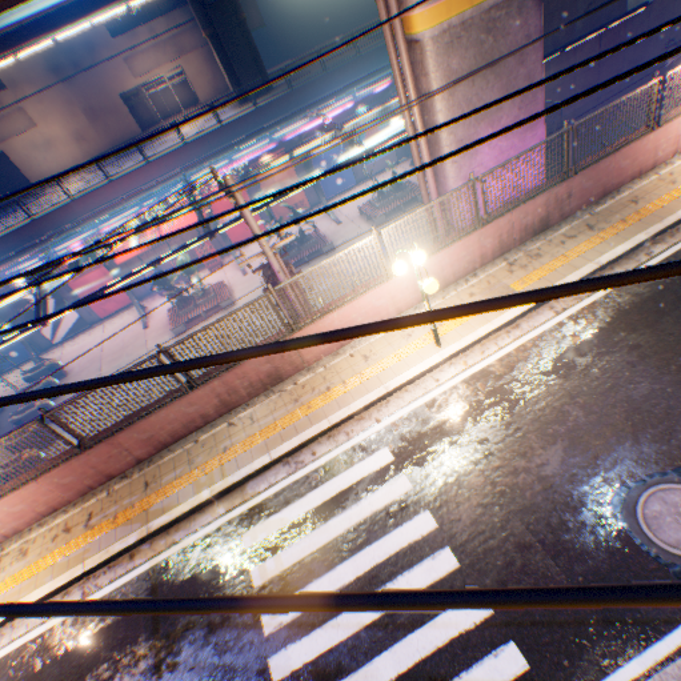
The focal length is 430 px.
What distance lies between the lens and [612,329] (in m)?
8.14

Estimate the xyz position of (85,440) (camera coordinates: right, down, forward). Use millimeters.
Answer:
(-5249, 2126, 9105)

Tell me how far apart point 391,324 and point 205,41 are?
51.6m

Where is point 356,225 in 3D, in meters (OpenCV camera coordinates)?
(1.16, -7.30, 28.44)

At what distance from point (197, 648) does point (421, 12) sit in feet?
40.3

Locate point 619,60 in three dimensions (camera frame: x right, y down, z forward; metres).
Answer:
(14.15, -14.02, 21.84)

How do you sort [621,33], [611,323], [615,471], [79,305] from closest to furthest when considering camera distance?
[79,305], [615,471], [611,323], [621,33]

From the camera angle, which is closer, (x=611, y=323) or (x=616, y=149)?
(x=611, y=323)

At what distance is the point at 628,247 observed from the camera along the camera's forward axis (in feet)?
30.7

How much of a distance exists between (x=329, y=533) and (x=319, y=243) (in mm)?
21986

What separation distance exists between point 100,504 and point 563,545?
30.4ft

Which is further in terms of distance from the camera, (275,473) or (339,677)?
(275,473)

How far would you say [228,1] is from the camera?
32.9 m

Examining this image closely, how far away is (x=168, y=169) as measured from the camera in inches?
1110

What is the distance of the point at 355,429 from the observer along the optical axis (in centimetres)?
865

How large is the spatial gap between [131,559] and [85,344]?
995 inches

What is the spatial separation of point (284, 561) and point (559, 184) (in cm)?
1016

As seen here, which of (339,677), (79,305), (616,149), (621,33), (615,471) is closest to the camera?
(79,305)

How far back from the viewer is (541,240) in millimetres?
10639

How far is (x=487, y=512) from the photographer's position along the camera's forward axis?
6465 mm

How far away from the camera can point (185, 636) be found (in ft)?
22.4

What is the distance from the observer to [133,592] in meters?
7.79

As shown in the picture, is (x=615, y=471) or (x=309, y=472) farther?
(x=309, y=472)
